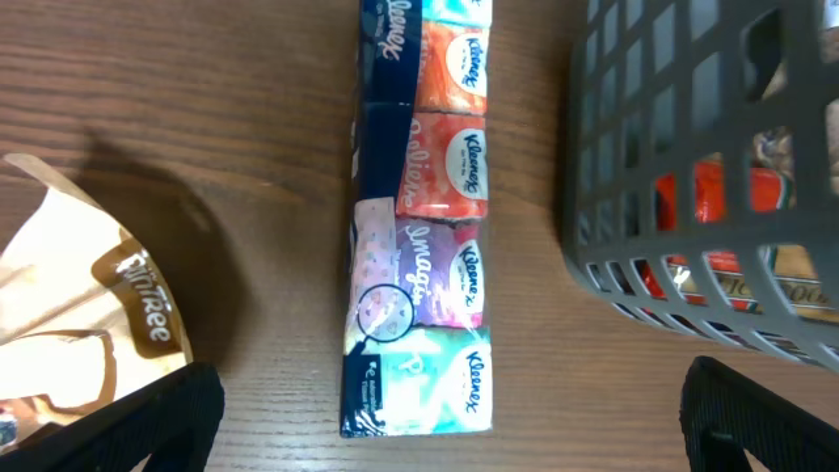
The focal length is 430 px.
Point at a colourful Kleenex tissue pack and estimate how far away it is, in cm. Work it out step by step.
Position in the image: (417, 353)
Edge pixels: (353, 218), (484, 218)
Span in the image = 484 - 353 = 131 px
Real span: about 6.5 cm
Distance = focal length * real span / span in the image = 430 * 6.5 / 131 = 21.3 cm
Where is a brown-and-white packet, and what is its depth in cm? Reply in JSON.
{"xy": [95, 341], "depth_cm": 18.6}
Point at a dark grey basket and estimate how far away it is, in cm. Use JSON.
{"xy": [660, 66], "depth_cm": 17.5}
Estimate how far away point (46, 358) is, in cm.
18.4
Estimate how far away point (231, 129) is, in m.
0.256
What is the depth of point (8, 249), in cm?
21.0
